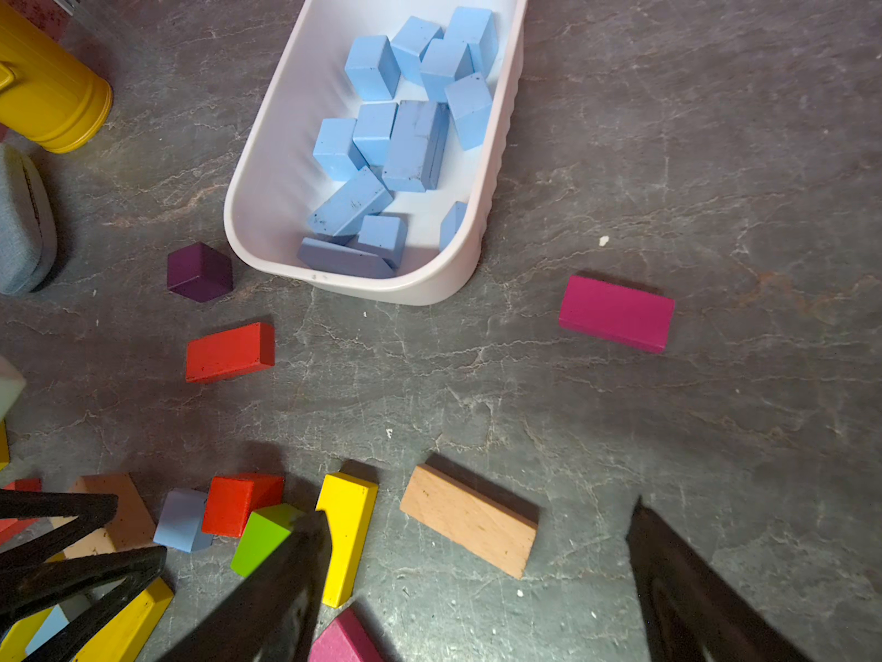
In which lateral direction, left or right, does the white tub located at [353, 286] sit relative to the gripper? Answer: Hmm, left.
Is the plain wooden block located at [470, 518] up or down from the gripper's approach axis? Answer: The gripper should go down.
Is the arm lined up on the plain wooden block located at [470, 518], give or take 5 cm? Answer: no
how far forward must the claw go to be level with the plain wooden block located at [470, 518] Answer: 0.075 m.
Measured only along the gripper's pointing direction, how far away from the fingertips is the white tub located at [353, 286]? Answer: About 0.122 m.
